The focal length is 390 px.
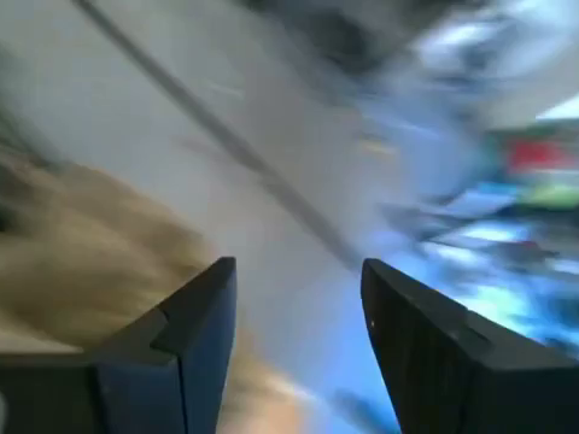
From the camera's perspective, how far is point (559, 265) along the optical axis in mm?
1965

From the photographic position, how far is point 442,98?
447.9 cm

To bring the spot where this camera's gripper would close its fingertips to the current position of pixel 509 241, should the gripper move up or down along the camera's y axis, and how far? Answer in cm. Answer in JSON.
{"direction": "down", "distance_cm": 15.0}

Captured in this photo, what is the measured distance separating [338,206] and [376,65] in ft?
4.808

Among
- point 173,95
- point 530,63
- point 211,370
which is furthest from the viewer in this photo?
point 530,63

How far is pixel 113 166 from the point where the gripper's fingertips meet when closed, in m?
1.499

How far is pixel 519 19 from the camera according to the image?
386.9 cm

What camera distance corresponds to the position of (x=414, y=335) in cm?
8.0

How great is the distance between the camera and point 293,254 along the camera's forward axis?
75.18 inches

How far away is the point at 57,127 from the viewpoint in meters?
1.342

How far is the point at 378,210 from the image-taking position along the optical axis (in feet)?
8.572

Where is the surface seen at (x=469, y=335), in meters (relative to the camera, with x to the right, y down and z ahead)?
(0.030, 0.020, 0.067)

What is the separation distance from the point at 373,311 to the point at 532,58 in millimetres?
4792

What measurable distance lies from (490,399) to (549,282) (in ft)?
7.610

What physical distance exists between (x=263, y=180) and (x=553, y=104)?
11.291ft

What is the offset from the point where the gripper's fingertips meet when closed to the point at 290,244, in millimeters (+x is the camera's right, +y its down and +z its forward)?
(-5, 114, 1817)

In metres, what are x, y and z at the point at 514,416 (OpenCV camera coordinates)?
(0.031, 0.027, 0.055)

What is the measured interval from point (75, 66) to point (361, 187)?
5.757ft

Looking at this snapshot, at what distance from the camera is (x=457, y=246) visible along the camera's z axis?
2897 mm

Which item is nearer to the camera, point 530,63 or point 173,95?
point 173,95

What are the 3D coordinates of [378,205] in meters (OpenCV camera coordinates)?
(0.581, -0.076, 2.642)

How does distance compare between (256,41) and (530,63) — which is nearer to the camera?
(256,41)

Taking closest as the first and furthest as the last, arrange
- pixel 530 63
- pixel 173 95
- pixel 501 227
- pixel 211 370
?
pixel 211 370 < pixel 173 95 < pixel 501 227 < pixel 530 63

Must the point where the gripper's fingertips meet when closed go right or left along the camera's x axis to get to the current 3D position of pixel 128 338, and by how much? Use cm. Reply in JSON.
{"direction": "left", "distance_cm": 2.9}

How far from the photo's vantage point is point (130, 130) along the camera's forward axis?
1.554m

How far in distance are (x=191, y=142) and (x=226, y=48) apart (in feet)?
2.567

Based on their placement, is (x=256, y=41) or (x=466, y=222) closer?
(x=256, y=41)
